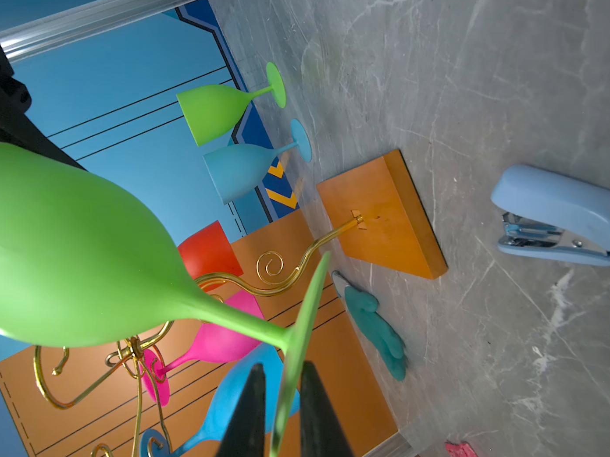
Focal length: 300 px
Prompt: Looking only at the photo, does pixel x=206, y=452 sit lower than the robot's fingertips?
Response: Yes.

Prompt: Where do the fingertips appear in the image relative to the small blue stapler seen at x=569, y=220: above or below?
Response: Below.

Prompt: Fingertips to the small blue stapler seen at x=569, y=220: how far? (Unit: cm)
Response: 15.6 cm.

